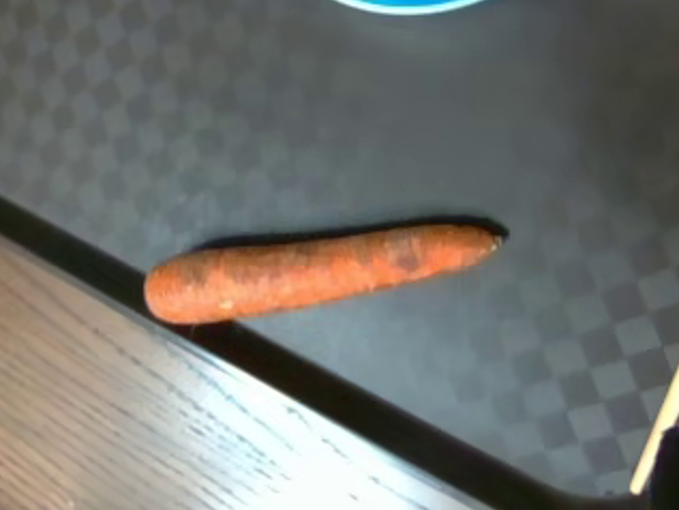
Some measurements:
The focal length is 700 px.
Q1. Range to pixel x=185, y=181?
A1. Approximately 287 mm.

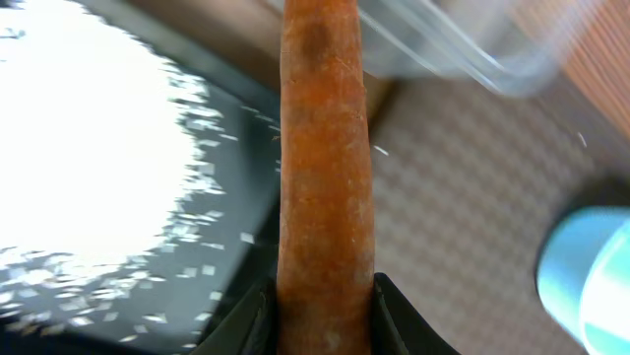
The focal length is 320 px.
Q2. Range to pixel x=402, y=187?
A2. Approximately 217 mm.

